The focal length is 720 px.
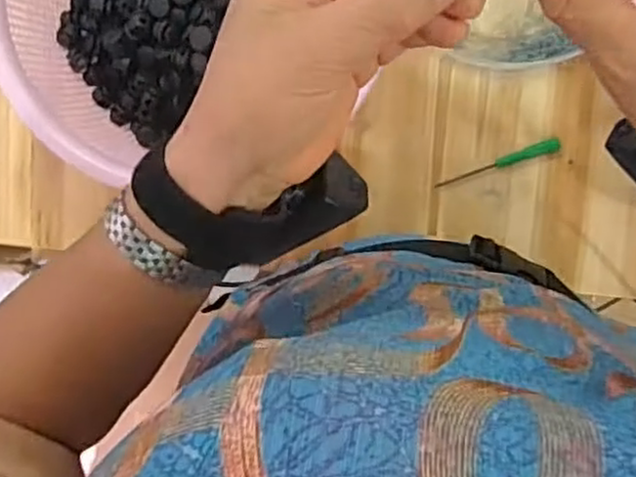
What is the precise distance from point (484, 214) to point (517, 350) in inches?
10.33

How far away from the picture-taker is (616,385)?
33.5 cm

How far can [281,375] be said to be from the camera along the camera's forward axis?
0.24m

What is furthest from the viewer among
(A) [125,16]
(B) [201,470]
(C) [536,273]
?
(A) [125,16]

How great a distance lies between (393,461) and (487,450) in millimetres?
34

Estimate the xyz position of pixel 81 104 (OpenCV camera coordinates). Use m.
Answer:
(-0.189, -0.107, 0.575)

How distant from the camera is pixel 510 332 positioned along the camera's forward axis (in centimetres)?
32.3

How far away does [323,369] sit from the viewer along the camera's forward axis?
9.42 inches

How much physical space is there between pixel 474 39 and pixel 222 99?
327 mm

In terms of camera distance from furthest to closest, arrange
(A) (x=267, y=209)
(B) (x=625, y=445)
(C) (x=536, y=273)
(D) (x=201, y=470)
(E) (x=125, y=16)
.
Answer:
(E) (x=125, y=16) > (C) (x=536, y=273) > (A) (x=267, y=209) > (B) (x=625, y=445) > (D) (x=201, y=470)

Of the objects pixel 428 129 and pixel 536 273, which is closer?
pixel 536 273

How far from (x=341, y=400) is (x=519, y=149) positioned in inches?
14.66

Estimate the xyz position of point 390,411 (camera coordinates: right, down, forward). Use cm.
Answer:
(2.3, 5.5, 22.8)

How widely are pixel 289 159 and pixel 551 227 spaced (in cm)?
32.3

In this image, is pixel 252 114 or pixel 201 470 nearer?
pixel 201 470

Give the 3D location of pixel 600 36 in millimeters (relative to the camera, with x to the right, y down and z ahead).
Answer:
(98, -70, 249)

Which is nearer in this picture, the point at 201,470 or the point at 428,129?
the point at 201,470

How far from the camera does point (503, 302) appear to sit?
14.36 inches

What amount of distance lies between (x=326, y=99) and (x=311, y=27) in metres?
0.03

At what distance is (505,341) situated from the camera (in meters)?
0.31

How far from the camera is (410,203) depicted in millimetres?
562

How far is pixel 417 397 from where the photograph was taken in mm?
237

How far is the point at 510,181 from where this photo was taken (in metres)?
0.55
